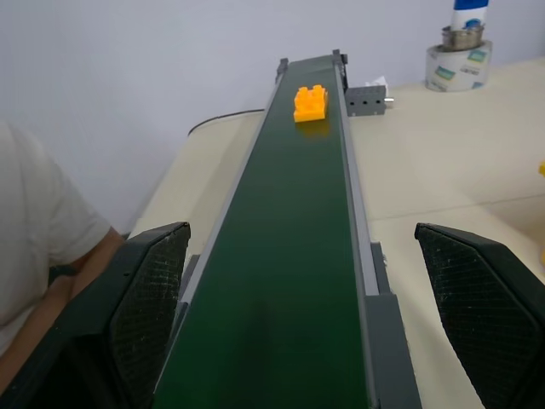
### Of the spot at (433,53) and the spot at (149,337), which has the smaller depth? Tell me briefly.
The spot at (149,337), by the look of it.

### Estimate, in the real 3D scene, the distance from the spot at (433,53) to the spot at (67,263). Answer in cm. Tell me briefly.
Roughly 72.5 cm in a straight line.

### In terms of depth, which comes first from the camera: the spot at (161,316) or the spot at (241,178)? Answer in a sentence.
The spot at (161,316) sits closer.

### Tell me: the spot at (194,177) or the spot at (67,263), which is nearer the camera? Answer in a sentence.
It's the spot at (194,177).

